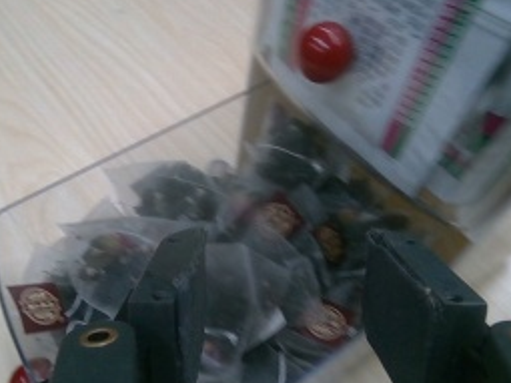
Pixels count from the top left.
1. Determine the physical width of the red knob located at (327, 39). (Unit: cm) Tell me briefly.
Somewhere near 1.5 centimeters.
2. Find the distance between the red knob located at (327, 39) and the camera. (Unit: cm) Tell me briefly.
Roughly 12.4 centimeters.
